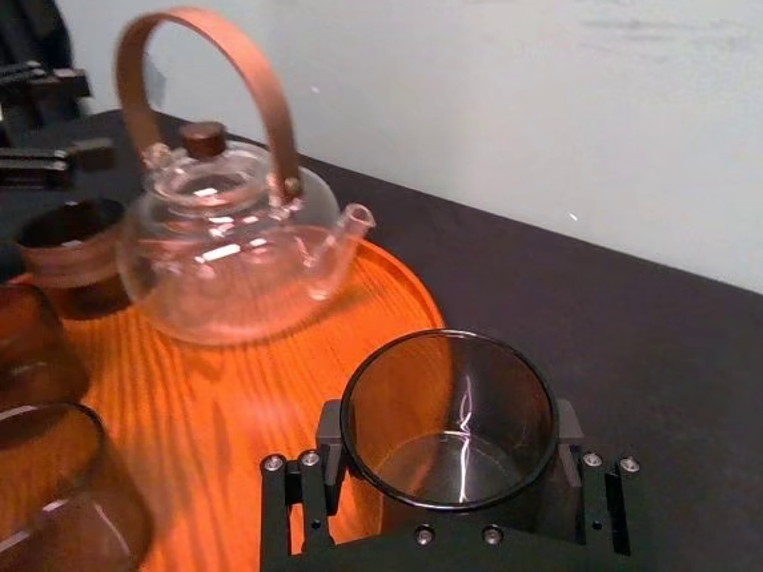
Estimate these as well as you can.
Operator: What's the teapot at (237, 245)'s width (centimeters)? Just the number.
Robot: 19.0
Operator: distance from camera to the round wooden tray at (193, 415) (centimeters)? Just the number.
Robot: 28.5
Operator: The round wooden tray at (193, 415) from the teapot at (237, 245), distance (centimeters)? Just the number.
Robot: 9.7
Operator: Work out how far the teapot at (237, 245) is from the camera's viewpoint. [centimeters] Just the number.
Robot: 30.3
